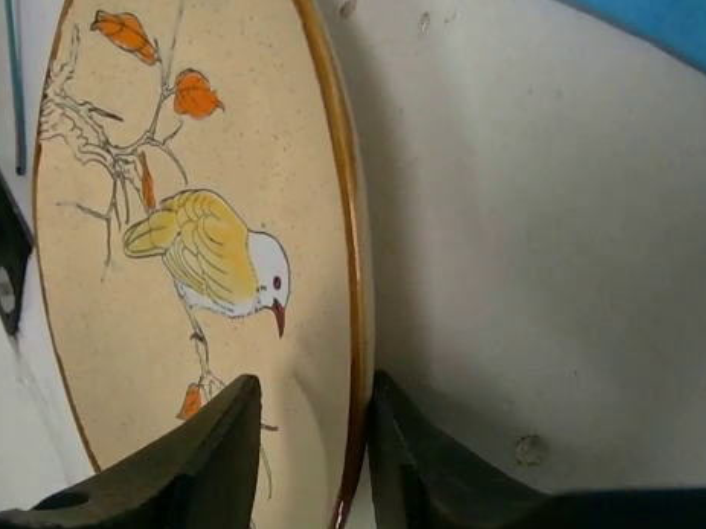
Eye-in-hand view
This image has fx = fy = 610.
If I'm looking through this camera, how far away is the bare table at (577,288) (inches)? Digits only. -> 4.3
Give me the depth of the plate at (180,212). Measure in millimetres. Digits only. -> 194
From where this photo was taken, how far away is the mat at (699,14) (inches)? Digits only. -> 3.6
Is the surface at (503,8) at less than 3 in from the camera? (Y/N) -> N
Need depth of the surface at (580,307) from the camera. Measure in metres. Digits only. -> 0.109
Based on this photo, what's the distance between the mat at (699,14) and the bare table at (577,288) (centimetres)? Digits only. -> 4.6
